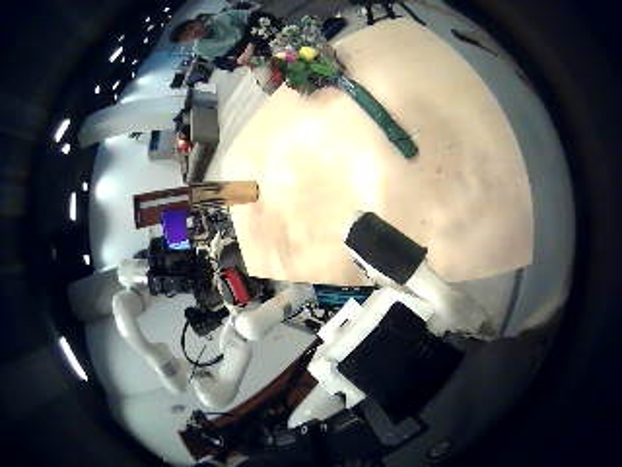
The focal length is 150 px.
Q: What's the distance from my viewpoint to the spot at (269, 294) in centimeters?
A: 225.4
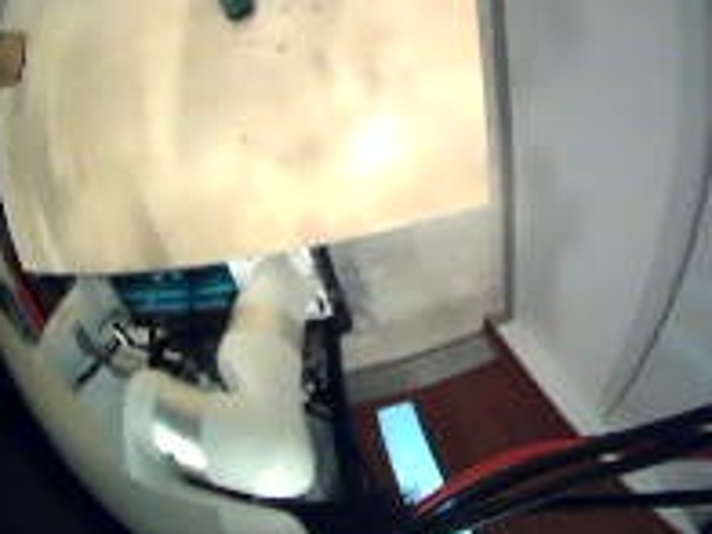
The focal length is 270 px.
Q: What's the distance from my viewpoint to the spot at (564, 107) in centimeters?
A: 54.7
